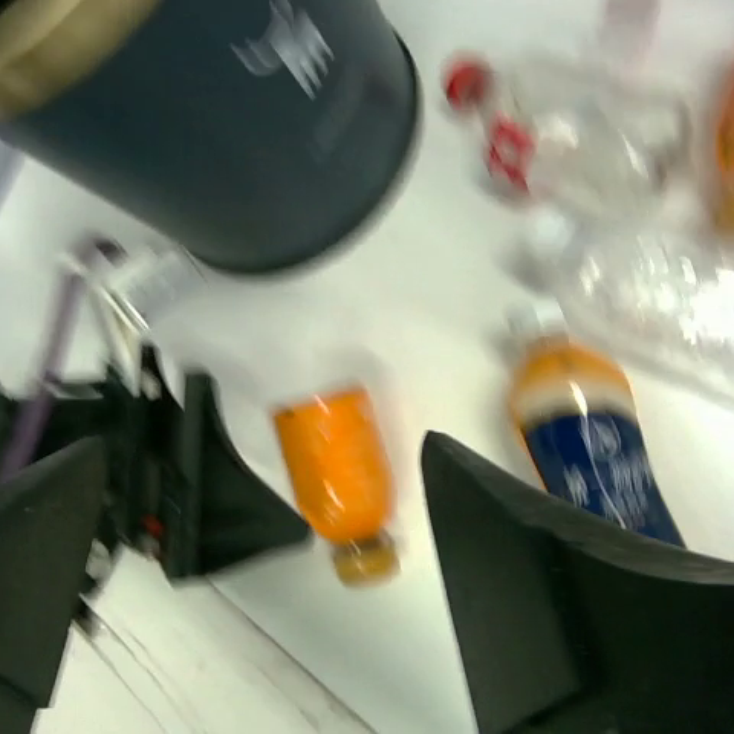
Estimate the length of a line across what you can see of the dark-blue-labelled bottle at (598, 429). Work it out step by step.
True size ≈ 5.4 cm
Opposite edges: (530, 454), (635, 417)
Size in the image = √((635 - 530)² + (454 - 417)²) = 111 px
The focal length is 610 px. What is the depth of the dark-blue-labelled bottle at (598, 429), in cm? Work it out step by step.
Depth = focal length × true size / size in the image = 610 × 5.4 / 111 = 29.7 cm
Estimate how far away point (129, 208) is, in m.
0.359
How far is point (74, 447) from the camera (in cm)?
13.6
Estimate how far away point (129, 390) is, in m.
0.286
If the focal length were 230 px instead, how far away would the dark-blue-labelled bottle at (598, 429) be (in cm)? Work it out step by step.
Depth = focal length × true size / size in the image = 230 × 5.4 / 111 = 11.2 cm
